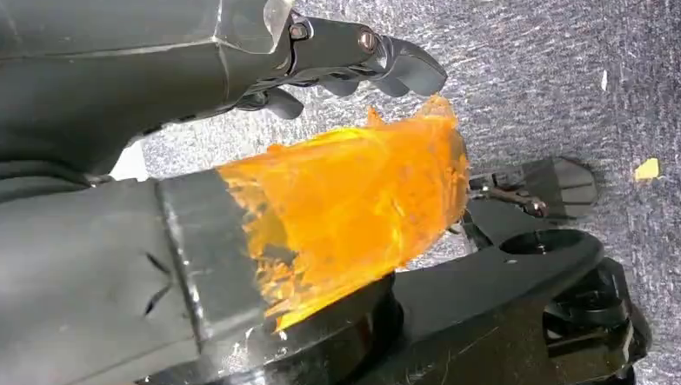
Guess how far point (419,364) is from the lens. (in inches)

5.2 in

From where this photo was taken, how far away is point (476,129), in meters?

0.606 m

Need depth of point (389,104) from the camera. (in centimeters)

69.1 cm

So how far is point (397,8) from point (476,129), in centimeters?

24.9 cm

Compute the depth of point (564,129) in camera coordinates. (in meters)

0.528 m

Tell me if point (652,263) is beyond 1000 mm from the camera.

no

